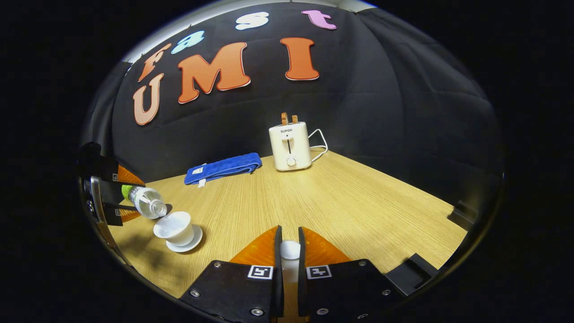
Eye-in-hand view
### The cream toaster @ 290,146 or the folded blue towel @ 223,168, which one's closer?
The cream toaster.

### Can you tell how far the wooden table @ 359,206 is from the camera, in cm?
~22.6 cm.

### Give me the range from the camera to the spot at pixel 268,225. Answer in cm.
~22.4 cm.

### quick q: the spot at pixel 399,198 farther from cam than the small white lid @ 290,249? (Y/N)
Y.

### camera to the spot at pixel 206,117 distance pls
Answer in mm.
~570 mm.

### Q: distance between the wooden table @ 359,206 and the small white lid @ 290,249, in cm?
~17.7 cm.

